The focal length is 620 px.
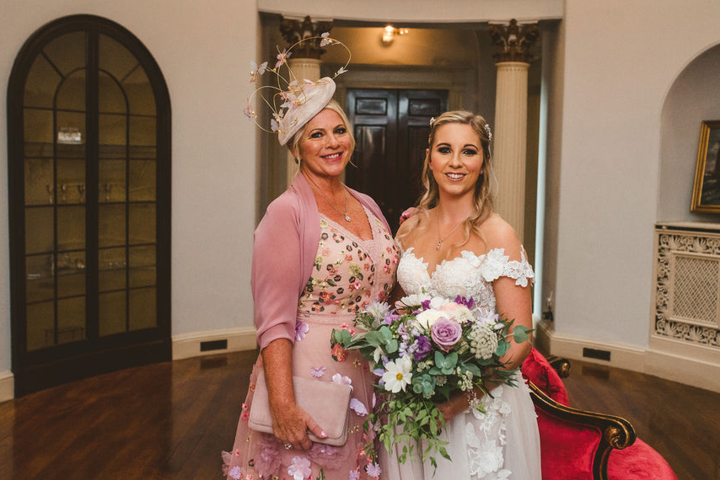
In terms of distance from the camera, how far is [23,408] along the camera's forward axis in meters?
4.63

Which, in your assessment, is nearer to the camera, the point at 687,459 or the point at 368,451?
the point at 368,451

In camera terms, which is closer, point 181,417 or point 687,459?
point 687,459

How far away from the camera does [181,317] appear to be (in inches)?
239

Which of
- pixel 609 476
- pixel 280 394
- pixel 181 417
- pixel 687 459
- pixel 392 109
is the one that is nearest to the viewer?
pixel 280 394

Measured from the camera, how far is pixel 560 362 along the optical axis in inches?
115

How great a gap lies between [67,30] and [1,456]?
10.6ft

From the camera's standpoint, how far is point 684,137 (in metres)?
5.81

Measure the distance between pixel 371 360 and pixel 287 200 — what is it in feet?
1.96

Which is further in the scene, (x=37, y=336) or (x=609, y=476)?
(x=37, y=336)

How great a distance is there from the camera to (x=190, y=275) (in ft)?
19.9

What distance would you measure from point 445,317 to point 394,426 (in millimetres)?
382

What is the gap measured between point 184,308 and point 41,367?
137 cm

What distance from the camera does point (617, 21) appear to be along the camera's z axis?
5615 mm

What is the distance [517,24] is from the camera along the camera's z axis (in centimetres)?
628

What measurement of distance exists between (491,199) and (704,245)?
13.2ft

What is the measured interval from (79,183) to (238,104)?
1.62 meters

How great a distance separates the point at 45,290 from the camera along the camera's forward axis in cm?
509

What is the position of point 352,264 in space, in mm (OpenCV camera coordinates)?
(-24, 85, 2114)

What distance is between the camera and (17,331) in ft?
15.8

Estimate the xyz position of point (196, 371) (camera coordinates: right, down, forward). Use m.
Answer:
(-1.47, 1.18, 5.62)

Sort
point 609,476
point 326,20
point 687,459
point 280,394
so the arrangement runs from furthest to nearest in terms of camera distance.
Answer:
1. point 326,20
2. point 687,459
3. point 609,476
4. point 280,394

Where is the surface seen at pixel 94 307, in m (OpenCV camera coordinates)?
(-2.30, 0.59, 5.45)
